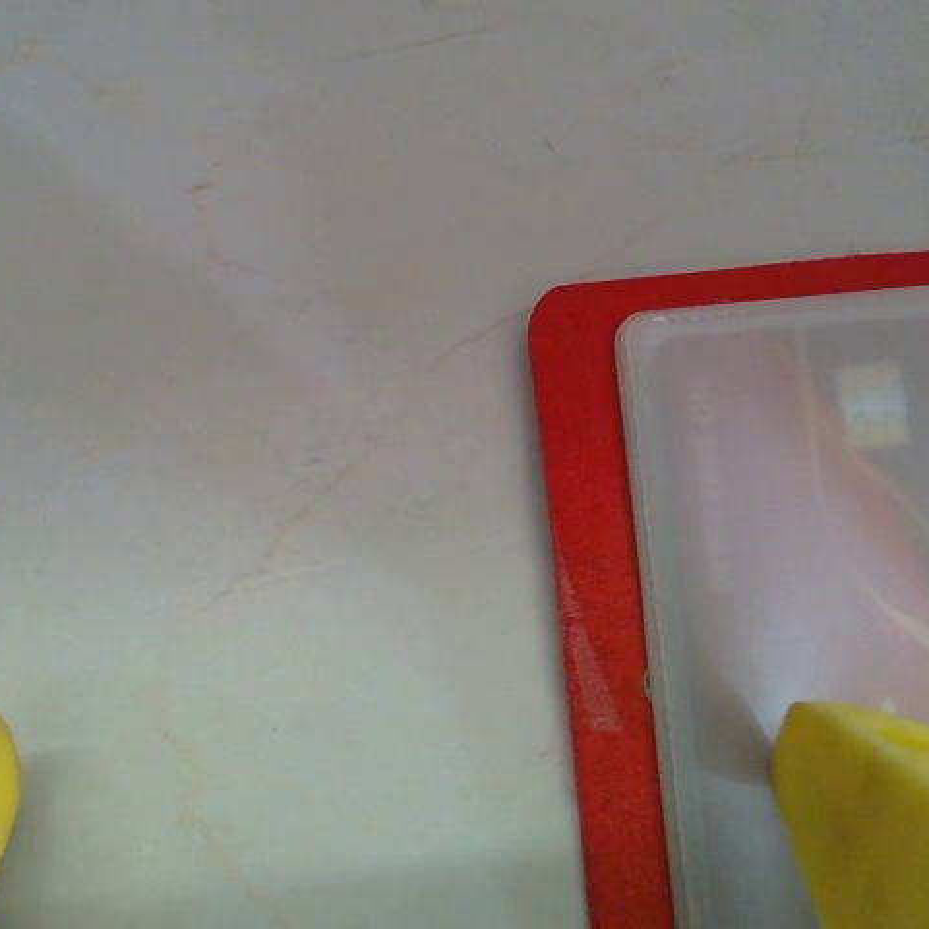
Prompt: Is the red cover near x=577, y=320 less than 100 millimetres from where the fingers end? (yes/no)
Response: Yes

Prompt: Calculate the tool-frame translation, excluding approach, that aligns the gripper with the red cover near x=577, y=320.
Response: Right by 26 millimetres, up by 44 millimetres

